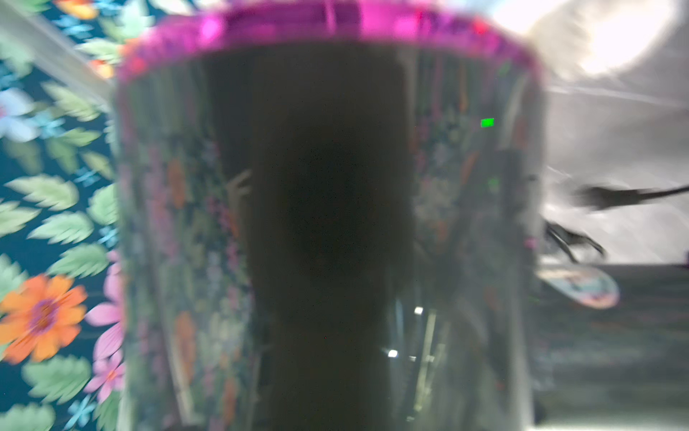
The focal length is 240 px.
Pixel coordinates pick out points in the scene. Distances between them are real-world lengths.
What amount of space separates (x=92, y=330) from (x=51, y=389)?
7.3 cm

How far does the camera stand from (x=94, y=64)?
16.86 inches

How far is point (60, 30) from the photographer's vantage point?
379 millimetres

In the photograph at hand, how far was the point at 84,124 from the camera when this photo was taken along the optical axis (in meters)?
0.436

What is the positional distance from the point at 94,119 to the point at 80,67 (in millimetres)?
81

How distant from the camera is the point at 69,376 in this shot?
343 millimetres

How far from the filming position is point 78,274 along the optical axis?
0.377 meters

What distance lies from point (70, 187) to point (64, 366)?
10.06 inches

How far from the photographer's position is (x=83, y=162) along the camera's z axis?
0.420m

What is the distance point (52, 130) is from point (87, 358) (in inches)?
13.64

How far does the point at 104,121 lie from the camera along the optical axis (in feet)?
1.526

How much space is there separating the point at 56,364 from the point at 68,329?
0.042 metres

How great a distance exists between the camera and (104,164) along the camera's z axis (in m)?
0.446

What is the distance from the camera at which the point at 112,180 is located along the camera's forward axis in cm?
45.2

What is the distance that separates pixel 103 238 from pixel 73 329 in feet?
0.449

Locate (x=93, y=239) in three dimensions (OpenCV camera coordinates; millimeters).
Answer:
(-404, 35, 405)

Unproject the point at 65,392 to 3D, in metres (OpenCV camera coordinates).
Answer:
(-0.375, 0.231, 0.336)

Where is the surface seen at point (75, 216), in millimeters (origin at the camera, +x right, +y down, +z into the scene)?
(-421, -1, 393)
